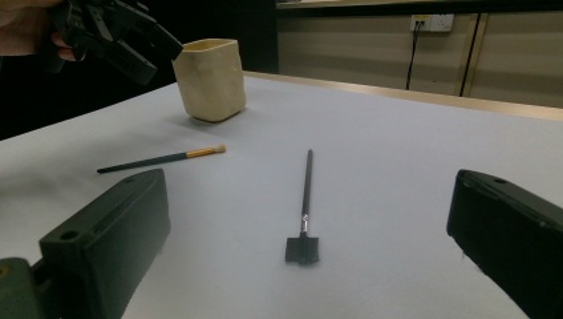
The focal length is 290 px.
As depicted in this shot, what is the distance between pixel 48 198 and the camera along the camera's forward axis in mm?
318

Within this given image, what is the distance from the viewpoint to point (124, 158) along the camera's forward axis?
0.38 metres

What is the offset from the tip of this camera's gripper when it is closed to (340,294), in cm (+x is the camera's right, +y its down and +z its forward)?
(3.1, 8.0, 7.7)

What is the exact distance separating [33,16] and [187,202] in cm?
26.8

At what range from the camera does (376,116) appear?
414 millimetres

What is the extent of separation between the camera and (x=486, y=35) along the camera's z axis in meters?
1.20

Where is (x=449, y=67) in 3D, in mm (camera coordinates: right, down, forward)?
(781, -429, 1321)

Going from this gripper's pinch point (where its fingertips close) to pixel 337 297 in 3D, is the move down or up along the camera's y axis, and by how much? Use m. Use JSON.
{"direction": "down", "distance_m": 0.082}

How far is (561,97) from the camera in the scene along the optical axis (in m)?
1.17

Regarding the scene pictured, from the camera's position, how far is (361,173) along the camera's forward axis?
0.30m

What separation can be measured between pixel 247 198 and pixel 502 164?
10.14 inches

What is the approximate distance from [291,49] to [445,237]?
1675mm

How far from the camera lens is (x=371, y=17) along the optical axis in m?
1.40

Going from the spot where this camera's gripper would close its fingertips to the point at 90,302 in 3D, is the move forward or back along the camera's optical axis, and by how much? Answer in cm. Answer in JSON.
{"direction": "back", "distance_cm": 5.6}

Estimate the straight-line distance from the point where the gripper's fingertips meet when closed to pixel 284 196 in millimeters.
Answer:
172

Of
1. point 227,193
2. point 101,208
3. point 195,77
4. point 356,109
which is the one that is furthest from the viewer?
point 356,109

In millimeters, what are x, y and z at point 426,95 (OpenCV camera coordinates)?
(263, -117, 515)

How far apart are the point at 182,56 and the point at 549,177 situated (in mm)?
440

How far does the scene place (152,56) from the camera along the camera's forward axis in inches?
37.91

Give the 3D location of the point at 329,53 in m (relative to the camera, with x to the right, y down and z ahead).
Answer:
(0.278, -0.593, 1.607)

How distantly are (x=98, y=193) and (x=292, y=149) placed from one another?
0.737 ft

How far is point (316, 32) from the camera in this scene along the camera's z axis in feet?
5.21

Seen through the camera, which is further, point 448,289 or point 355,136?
point 355,136

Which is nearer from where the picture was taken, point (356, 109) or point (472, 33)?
point (356, 109)

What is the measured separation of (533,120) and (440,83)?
116.1 cm

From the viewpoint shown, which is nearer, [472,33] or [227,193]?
[227,193]

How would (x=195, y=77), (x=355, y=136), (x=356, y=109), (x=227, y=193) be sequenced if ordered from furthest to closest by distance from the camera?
(x=356, y=109)
(x=195, y=77)
(x=355, y=136)
(x=227, y=193)
